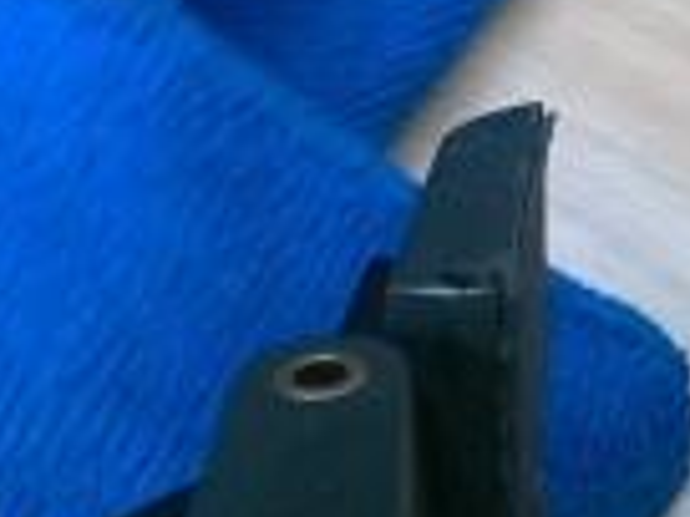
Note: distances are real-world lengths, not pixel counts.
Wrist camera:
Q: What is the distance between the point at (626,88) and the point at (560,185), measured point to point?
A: Around 1.8 cm.
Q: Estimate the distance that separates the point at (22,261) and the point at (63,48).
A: Around 2.8 cm.
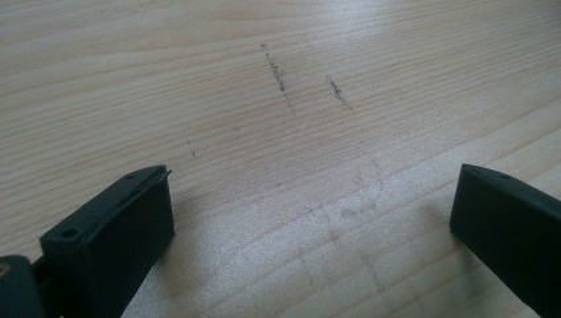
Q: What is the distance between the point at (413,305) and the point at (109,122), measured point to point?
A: Around 12.8 cm.
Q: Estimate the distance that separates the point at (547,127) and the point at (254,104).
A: Around 11.6 cm.
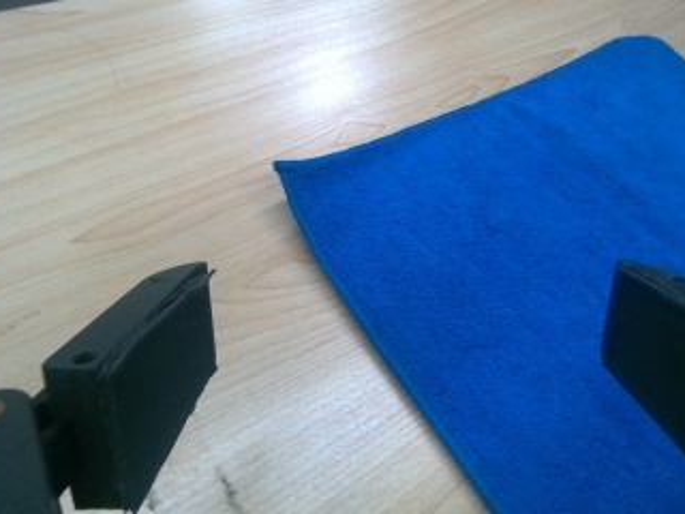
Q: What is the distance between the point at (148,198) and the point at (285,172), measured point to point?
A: Around 6.1 cm.
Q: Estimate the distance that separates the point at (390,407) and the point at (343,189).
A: Around 10.1 cm.
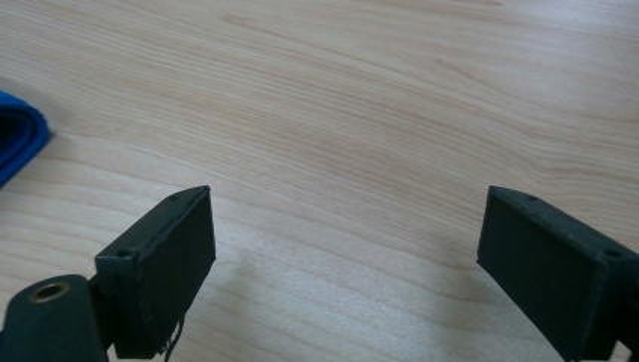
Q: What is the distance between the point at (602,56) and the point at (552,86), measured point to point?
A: Around 3.6 cm.
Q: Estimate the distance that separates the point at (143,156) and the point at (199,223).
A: Around 7.1 cm.
